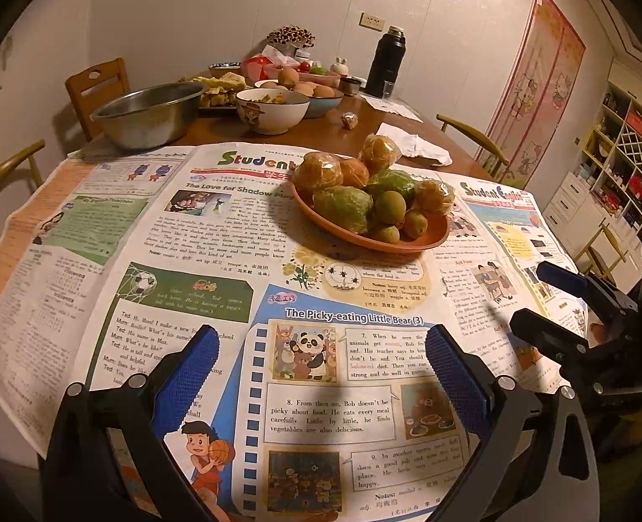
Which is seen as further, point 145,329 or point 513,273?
point 513,273

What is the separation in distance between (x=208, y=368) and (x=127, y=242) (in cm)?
15.0

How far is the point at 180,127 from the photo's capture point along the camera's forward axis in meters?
0.286

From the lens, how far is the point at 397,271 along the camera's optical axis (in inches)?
8.23

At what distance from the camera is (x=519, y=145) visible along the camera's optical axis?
4.734ft

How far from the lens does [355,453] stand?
0.110 meters

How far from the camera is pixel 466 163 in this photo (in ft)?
1.572

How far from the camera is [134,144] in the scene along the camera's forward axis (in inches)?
9.92

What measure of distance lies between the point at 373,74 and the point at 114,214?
35.86 inches

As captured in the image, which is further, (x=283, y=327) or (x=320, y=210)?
(x=320, y=210)

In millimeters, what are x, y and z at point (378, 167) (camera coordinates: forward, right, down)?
(251, 60, -97)

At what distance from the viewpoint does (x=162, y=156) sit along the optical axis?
270 mm

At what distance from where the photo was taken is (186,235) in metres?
0.191

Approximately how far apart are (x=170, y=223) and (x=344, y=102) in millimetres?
606

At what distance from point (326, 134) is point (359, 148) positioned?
0.209 ft

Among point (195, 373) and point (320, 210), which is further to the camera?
point (320, 210)

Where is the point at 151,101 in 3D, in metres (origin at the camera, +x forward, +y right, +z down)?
(0.310, -0.296, -0.277)

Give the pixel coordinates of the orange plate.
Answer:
[404,246]
